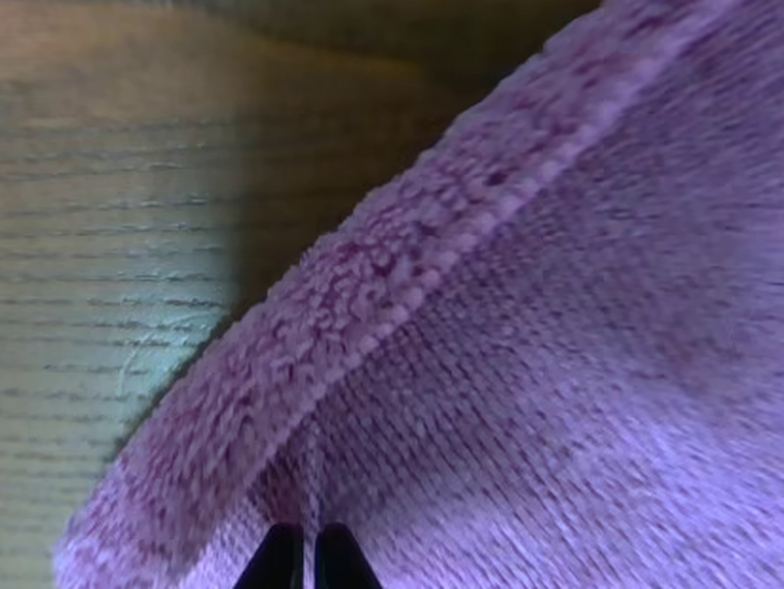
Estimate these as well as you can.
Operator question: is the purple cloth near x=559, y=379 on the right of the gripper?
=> yes
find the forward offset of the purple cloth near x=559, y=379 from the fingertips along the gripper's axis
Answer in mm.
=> Around 6 mm to go.
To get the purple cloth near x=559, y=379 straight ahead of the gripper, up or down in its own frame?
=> Move the gripper up.
